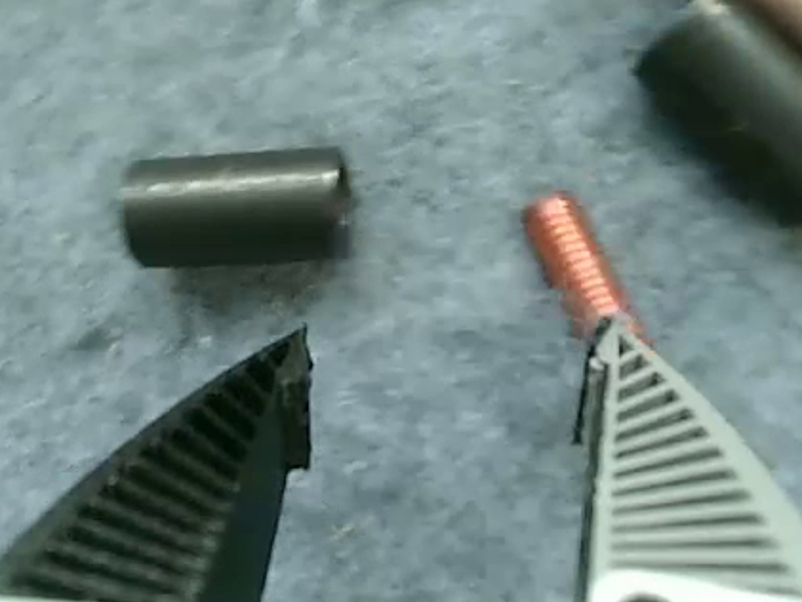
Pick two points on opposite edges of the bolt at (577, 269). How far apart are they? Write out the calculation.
Actual span ≈ 2.1 cm
Edge pixels: (541, 198), (602, 319)
Span in pixels = √((602 − 541)² + (319 − 198)²) = 136 px
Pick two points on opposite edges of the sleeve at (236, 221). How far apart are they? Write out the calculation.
Actual span ≈ 1.7 cm
Edge pixels: (232, 152), (239, 262)
Span in pixels = √((239 − 232)² + (262 − 152)²) = 110 px
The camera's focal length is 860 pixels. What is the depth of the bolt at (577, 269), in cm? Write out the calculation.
Distance from the camera = focal length × actual span / span in pixels = 860 × 2.1 / 136 = 13.3 cm
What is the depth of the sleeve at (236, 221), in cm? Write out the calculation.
Distance from the camera = focal length × actual span / span in pixels = 860 × 1.7 / 110 = 13.3 cm
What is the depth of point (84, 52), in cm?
15.6
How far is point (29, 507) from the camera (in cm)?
14.8
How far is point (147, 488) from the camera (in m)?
0.097
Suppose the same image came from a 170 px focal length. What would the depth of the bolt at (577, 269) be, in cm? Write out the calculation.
Distance from the camera = focal length × actual span / span in pixels = 170 × 2.1 / 136 = 2.6 cm
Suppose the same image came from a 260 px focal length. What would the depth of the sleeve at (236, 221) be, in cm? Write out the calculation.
Distance from the camera = focal length × actual span / span in pixels = 260 × 1.7 / 110 = 4.0 cm
